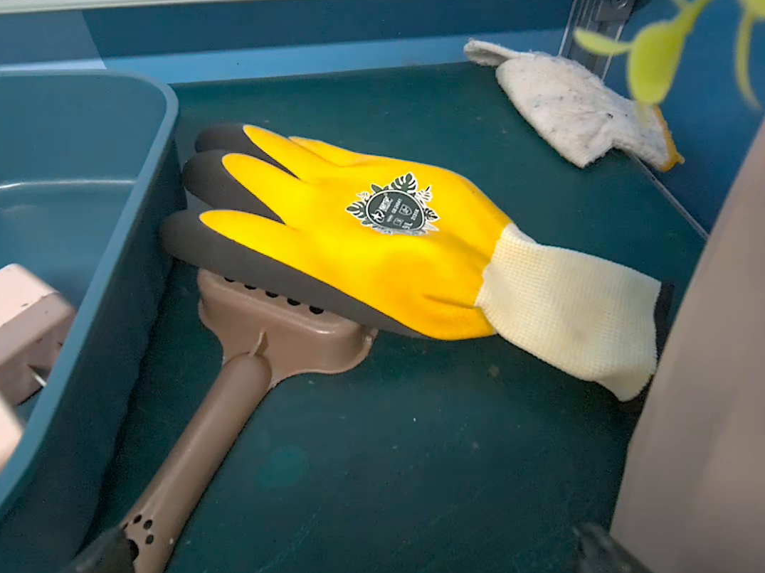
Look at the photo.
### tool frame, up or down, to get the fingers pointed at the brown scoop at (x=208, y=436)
down

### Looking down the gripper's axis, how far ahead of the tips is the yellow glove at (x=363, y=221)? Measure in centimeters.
14.8 centimeters

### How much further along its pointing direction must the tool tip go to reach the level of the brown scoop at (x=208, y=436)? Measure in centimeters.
8.0 centimeters

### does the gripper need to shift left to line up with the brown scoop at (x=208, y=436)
yes

